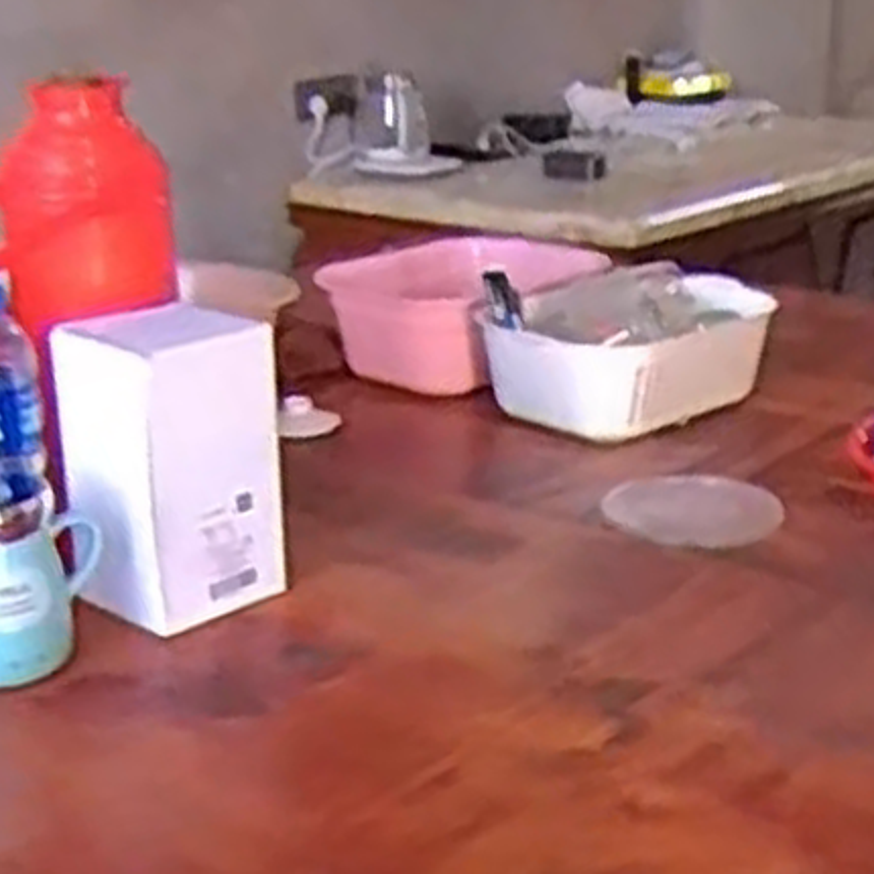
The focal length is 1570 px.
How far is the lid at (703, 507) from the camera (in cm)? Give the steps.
Edge pixels: (600, 504), (785, 518)
Real span ≈ 16.0 cm
Span in the image = √((785 - 600)² + (518 - 504)²) = 186 px
Depth = focal length · real span / span in the image = 1570 · 16.0 / 186 = 135.1 cm
